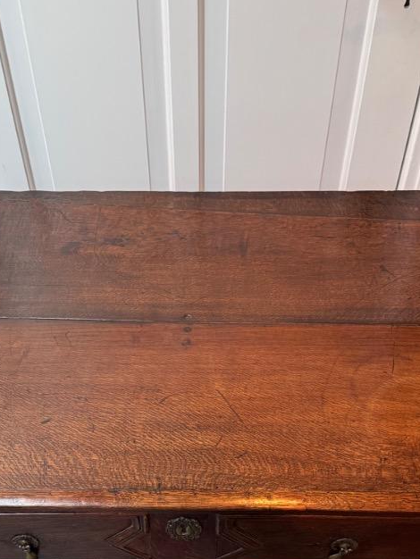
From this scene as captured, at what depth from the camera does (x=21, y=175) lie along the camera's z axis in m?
1.52

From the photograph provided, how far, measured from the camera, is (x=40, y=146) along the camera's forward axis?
58.7 inches

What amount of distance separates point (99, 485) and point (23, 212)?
0.59 metres

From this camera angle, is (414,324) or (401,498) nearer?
(401,498)

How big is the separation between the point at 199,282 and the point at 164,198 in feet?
0.77

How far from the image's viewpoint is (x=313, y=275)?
1223 mm

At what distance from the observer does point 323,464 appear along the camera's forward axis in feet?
3.14

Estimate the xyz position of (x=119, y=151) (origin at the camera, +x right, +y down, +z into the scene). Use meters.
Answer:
(-0.19, -0.26, 1.50)

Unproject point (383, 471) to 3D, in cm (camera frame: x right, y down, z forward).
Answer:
(23, 26, 95)

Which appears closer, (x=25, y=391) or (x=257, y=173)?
(x=25, y=391)

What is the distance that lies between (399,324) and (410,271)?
5.1 inches

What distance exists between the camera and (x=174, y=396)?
1.03 metres

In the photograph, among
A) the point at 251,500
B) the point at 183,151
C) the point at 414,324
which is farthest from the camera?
the point at 183,151

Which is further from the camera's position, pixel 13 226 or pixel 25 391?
pixel 13 226

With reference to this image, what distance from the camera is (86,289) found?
1.19 m

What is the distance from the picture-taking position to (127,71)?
1.39 metres

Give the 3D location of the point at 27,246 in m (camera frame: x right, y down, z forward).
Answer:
(-0.32, -0.06, 1.27)

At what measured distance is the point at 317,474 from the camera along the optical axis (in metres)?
0.95

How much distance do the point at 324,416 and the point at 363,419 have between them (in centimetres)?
5

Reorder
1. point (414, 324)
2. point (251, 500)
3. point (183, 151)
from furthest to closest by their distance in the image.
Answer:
1. point (183, 151)
2. point (414, 324)
3. point (251, 500)

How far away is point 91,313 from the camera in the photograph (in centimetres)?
115

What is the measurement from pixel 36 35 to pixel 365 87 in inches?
24.5

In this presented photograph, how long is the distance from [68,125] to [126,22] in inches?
9.4
